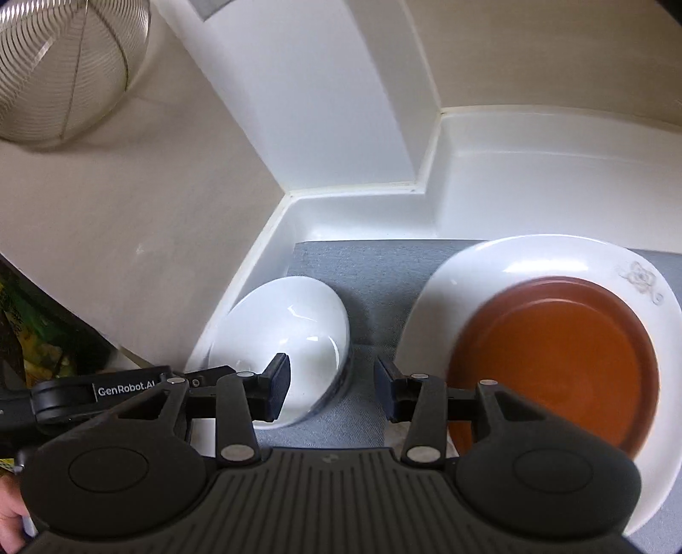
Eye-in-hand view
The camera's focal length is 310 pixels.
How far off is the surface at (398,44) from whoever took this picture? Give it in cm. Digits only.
20.9
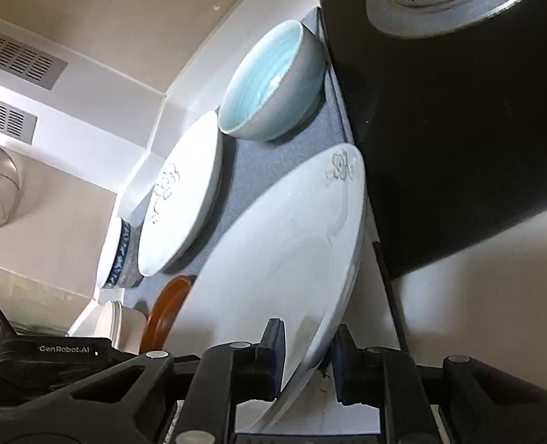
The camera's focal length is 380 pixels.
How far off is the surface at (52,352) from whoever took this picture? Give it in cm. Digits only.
20.8
